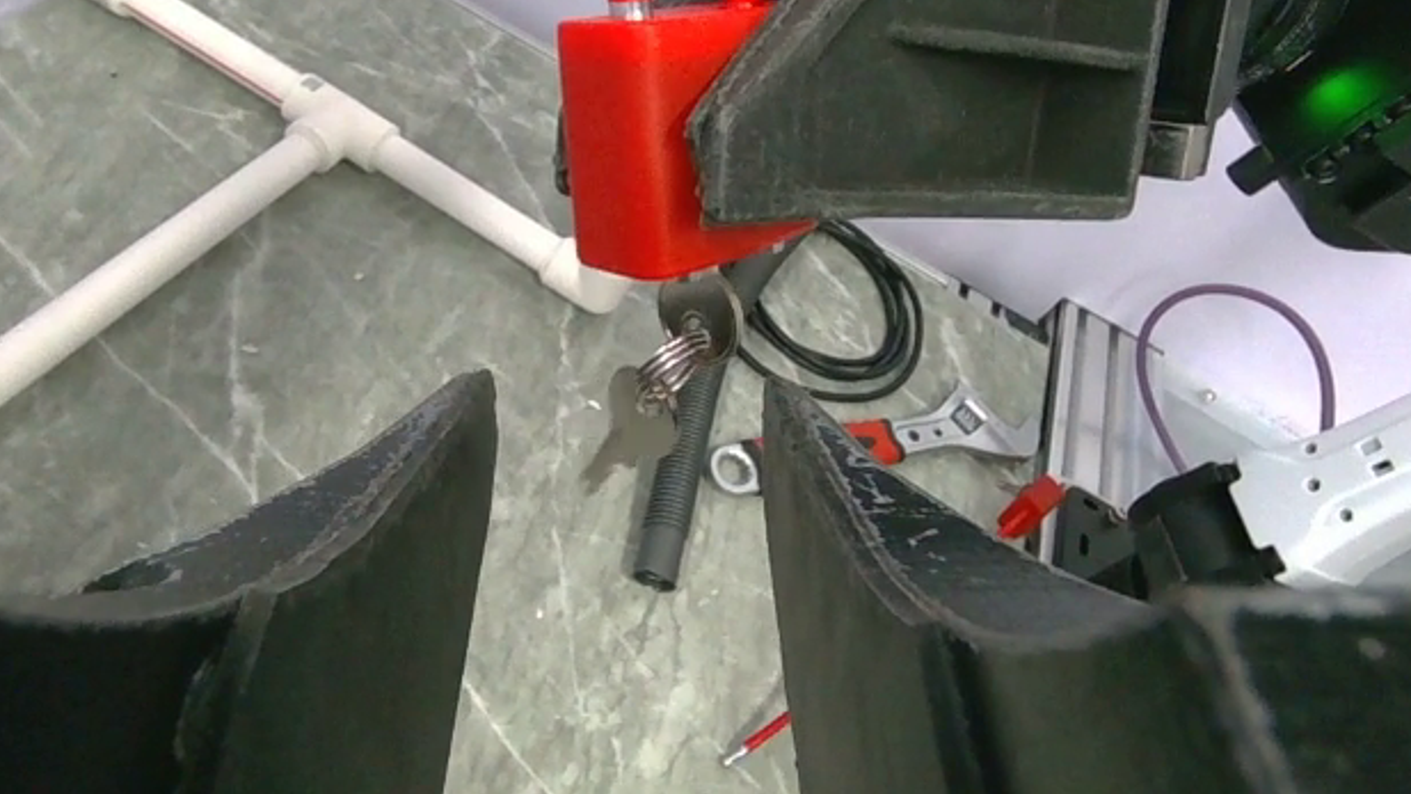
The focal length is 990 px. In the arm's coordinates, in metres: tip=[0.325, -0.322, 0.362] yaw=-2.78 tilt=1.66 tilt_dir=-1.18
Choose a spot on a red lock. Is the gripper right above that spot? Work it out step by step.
Red lock: pixel (634, 140)
Going straight down, the gripper lands at: (629, 394)
Gap right in the image ≈ -0.015 m
Gap up in the image ≈ -0.002 m
Image right, in the arm's axes = (cos(yaw), sin(yaw)) = (cos(-2.78), sin(-2.78)) = (-0.935, -0.354)
Image up, in the arm's axes = (-sin(yaw), cos(yaw)) = (0.354, -0.935)
Move = gap right * image right + gap up * image up = -0.015 * (-0.935, -0.354) + (-0.002) * (0.354, -0.935) = (0.013, 0.007) m
Target = tip + move = (0.325, -0.322) + (0.013, 0.007) = (0.338, -0.315) m
Distance to move = sqrt(0.013^2 + 0.007^2) = 0.015 m
Lined up (within 0.02 m)? 0.015 < 0.02, so yes
